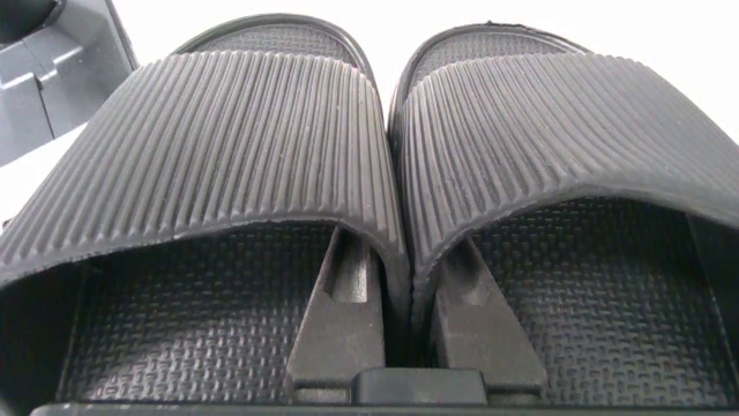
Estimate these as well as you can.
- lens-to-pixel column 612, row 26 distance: 0.324 m.
